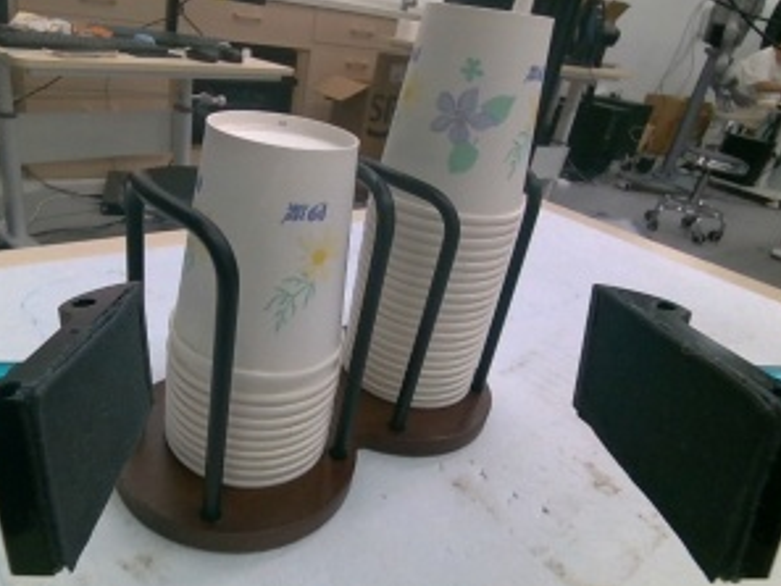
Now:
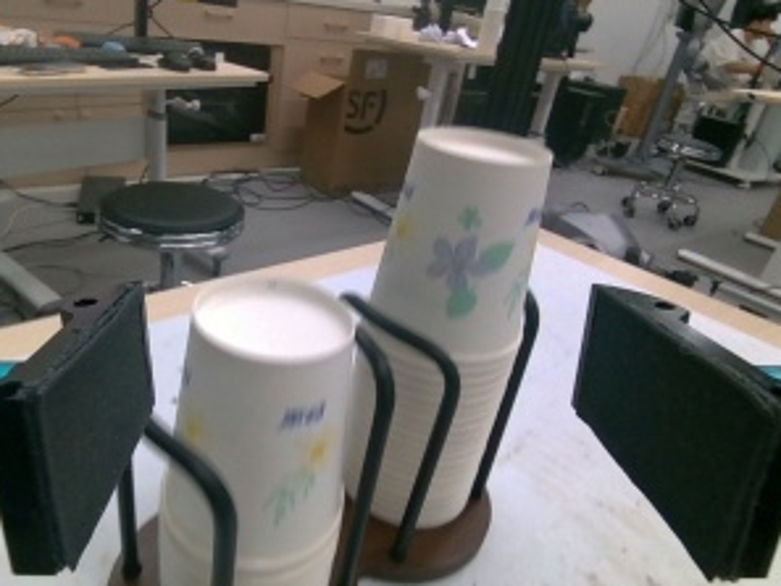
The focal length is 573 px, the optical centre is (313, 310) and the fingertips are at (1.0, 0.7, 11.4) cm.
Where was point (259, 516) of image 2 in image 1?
[260, 317]
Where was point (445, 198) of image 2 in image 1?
[449, 51]
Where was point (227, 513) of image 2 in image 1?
[230, 275]
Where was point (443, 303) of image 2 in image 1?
[445, 158]
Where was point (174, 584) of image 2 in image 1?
[177, 416]
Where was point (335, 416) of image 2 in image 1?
[336, 226]
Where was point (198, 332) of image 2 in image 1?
[210, 128]
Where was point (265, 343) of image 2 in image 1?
[271, 139]
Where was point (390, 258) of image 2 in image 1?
[397, 123]
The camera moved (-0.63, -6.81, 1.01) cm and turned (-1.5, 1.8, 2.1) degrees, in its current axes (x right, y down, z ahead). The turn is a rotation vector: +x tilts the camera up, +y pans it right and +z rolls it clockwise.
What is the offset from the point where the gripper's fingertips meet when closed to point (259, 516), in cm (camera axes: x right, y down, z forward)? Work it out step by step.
Match in image 1: (260, 317)
Lens distortion: small
With the camera's turn undone = (260, 317) rotated by (1.5, -1.8, -2.1) degrees = (242, 304)
Disparity in y = 304 - 516 = -212 px
Pixels from centre = 304 - 310 = -6 px
Depth = (focal length * move down - pixels from centre * move ahead) / disparity = (573 * (-6.81) - (-6) * 1.01) / (-212) = (-3902.13 - (-6.06)) / (-212) = -3896.07 / (-212) = 18.4 cm
Right of the camera = (x - centre x) * depth / focal length = (259 - 313) * 18.4 / 573 = -1.7 cm
Down from the camera = (y - centre y) * depth / focal length = (516 - 310) * 18.4 / 573 = 6.6 cm
Offset = (right, down, depth) - fingertips = (-1.7, 6.6, 18.4) - (1.0, 0.7, 11.4) = (-2.7, 5.9, 7.0) cm
Between the fingers? no
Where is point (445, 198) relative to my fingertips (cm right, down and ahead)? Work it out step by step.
Match in image 1: (449, 51)
Lens distortion: small
With the camera's turn undone = (449, 51) rotated by (1.5, -1.8, -2.1) degrees = (422, 30)
Disparity in y = 30 - 198 = -168 px
Pixels from centre = 30 - 310 = -280 px
Depth = (focal length * move down - pixels from centre * move ahead) / disparity = (573 * (-6.81) - (-280) * 1.01) / (-168) = (-3902.13 - (-282.8)) / (-168) = -3619.33 / (-168) = 21.5 cm
Right of the camera = (x - centre x) * depth / focal length = (445 - 313) * 21.5 / 573 = 5.0 cm
Down from the camera = (y - centre y) * depth / focal length = (198 - 310) * 21.5 / 573 = -4.2 cm
Offset = (right, down, depth) - fingertips = (5.0, -4.2, 21.5) - (1.0, 0.7, 11.4) = (4.0, -4.9, 10.1) cm
Between the fingers? no
